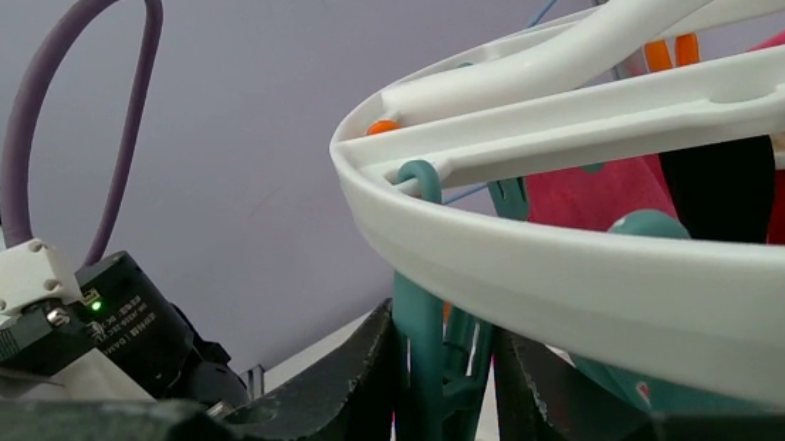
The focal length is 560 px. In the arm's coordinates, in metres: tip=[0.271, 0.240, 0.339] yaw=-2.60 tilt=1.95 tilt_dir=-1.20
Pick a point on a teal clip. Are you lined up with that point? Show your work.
Teal clip: pixel (437, 421)
Going straight down, the gripper lands at: (445, 317)
Gap right in the picture ≈ -0.005 m
Gap up in the picture ≈ -0.028 m
Picture right, in the arm's axes = (cos(yaw), sin(yaw)) = (cos(-2.60), sin(-2.60)) = (-0.857, -0.516)
Picture up, in the arm's axes = (-sin(yaw), cos(yaw)) = (0.516, -0.857)
Move = gap right * picture right + gap up * picture up = -0.005 * (-0.857, -0.516) + (-0.028) * (0.516, -0.857) = (-0.010, 0.027) m
Goal = tip + move = (0.271, 0.240) + (-0.010, 0.027) = (0.261, 0.267) m
Distance to move = sqrt((-0.010)^2 + 0.027^2) = 0.029 m
Lined up (within 0.02 m)? 0.029 >= 0.02, so no
